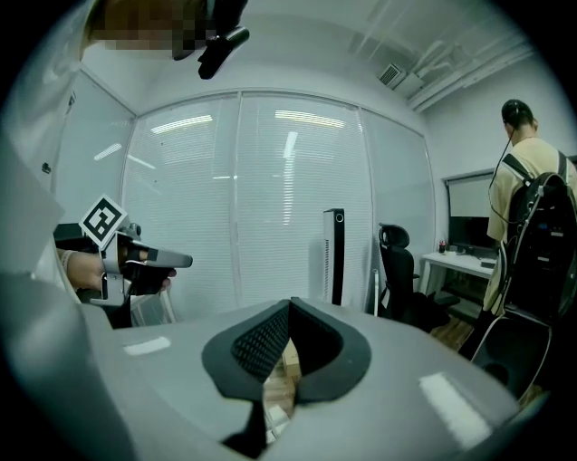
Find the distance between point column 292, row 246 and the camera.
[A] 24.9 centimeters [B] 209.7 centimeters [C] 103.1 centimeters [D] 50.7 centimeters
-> [C] 103.1 centimeters
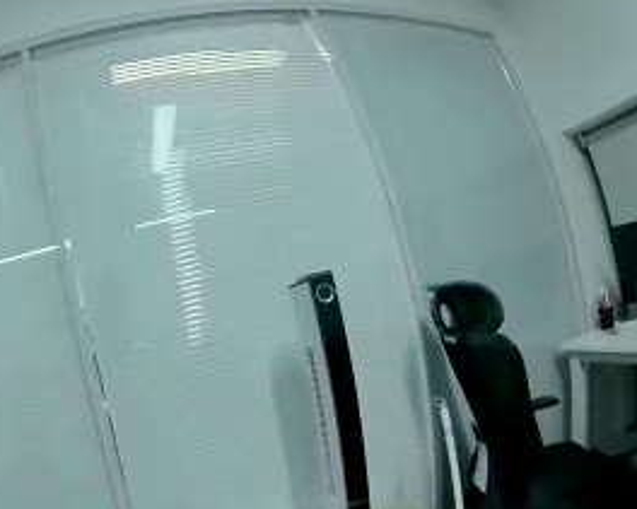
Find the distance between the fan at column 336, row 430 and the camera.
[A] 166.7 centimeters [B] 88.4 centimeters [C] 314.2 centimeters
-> [B] 88.4 centimeters
